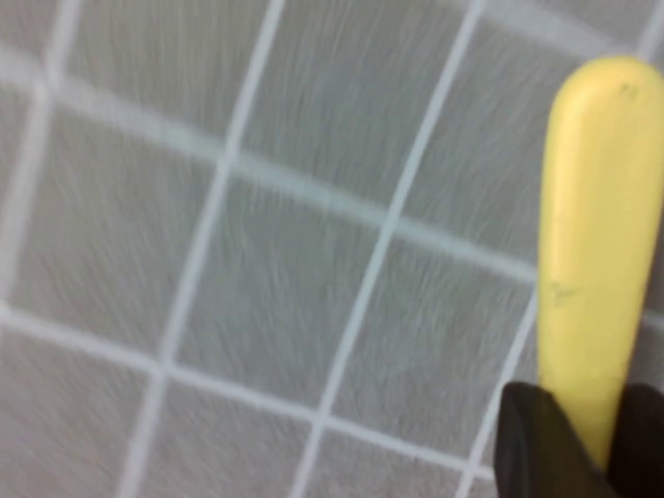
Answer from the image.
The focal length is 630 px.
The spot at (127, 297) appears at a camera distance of 7 in.
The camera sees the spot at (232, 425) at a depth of 7 in.
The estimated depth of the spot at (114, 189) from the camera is 6 in.
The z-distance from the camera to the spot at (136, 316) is 7 in.
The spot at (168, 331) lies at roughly 7 in from the camera.
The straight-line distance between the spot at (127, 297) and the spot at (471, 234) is 4 in.
